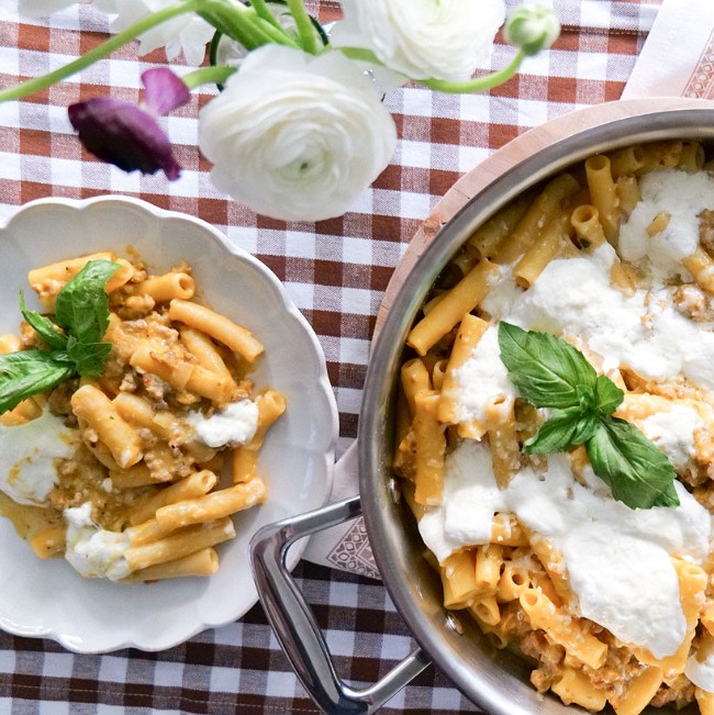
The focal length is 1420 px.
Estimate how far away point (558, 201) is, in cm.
71.1
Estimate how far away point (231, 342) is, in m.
0.763
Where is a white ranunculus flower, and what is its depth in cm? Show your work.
Location: (296, 133)
Edge pixels: (199, 135), (394, 135)
Size in the image = 394 - 199 = 195 px
True size: about 7.7 cm
Depth = focal length * true size / size in the image = 1420 * 7.7 / 195 = 56.1 cm
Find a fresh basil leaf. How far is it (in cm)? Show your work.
Location: (545, 367)
Edge pixels: (499, 335), (582, 393)
Size in the image = sqrt((582 - 499)^2 + (393 - 335)^2) = 101 px
True size: about 4.8 cm
Depth = focal length * true size / size in the image = 1420 * 4.8 / 101 = 67.5 cm
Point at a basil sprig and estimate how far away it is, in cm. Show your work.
Location: (584, 417)
Edge pixels: (501, 323), (668, 505)
Size in the image = sqrt((668 - 501)^2 + (505 - 323)^2) = 247 px
True size: about 11.7 cm
Depth = focal length * true size / size in the image = 1420 * 11.7 / 247 = 67.3 cm
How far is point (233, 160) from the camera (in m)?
0.560
